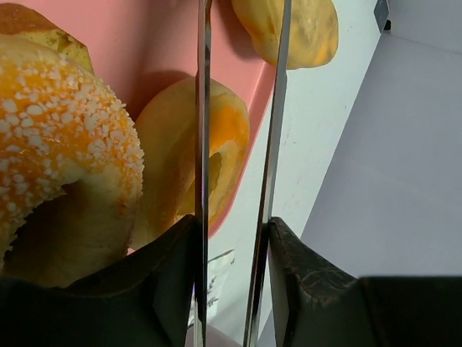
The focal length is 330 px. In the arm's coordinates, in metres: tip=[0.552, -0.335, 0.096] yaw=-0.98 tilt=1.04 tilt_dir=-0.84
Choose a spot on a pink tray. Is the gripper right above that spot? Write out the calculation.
Pink tray: at (136, 27)
Going straight down, the gripper lands at: (184, 200)
Gap right in the image ≈ 0.026 m (measured parallel to the ground, though from here the point appears left of the landing spot)
Gap up in the image ≈ 0.067 m
Image right, in the arm's axes = (cos(yaw), sin(yaw)) = (cos(-0.98), sin(-0.98)) = (0.557, -0.830)
Image up, in the arm's axes = (-sin(yaw), cos(yaw)) = (0.830, 0.557)
Move = gap right * image right + gap up * image up = 0.026 * (0.557, -0.830) + 0.067 * (0.830, 0.557) = (0.070, 0.016) m
Target = tip + move = (0.552, -0.335) + (0.070, 0.016) = (0.622, -0.319) m
Distance to move = sqrt(0.070^2 + 0.016^2) = 0.072 m
Lined up (within 0.02 m)? 0.072 >= 0.02, so no
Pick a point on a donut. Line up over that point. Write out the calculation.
Donut: at (63, 154)
Going straight down, the gripper lands at: (184, 200)
Gap right in the image ≈ -0.052 m
Gap up in the image ≈ 0.073 m
Image right, in the arm's axes = (cos(yaw), sin(yaw)) = (cos(-0.98), sin(-0.98)) = (0.557, -0.830)
Image up, in the arm's axes = (-sin(yaw), cos(yaw)) = (0.830, 0.557)
Move = gap right * image right + gap up * image up = -0.052 * (0.557, -0.830) + 0.073 * (0.830, 0.557) = (0.032, 0.084) m
Target = tip + move = (0.552, -0.335) + (0.032, 0.084) = (0.584, -0.251) m
Distance to move = sqrt(0.032^2 + 0.084^2) = 0.090 m
Already lined up (within 0.02 m)? 0.090 >= 0.02, so no
